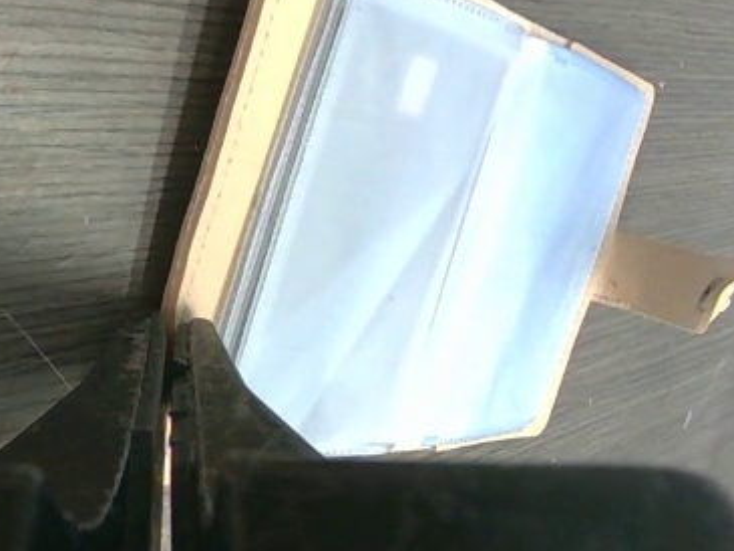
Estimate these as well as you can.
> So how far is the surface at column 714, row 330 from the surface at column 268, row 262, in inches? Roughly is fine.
11
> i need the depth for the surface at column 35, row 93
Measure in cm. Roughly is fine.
12
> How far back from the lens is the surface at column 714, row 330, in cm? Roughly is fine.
37
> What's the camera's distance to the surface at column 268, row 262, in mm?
154
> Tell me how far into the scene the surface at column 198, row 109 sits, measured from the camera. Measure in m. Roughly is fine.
0.14
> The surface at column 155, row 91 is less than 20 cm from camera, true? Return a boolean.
true
